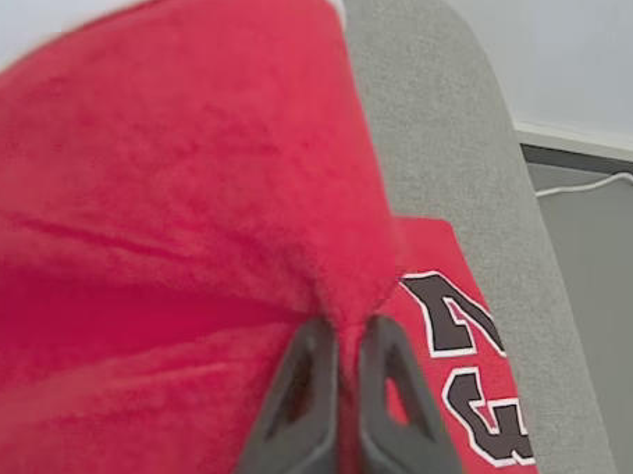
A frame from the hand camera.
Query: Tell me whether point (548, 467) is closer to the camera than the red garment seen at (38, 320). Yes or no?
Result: no
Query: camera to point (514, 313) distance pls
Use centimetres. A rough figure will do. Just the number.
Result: 31
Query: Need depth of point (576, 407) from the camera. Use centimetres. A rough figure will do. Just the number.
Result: 30
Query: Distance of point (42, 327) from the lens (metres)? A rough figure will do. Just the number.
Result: 0.14
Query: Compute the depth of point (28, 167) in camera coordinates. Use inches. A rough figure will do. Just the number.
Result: 5
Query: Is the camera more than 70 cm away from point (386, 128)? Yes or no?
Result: no
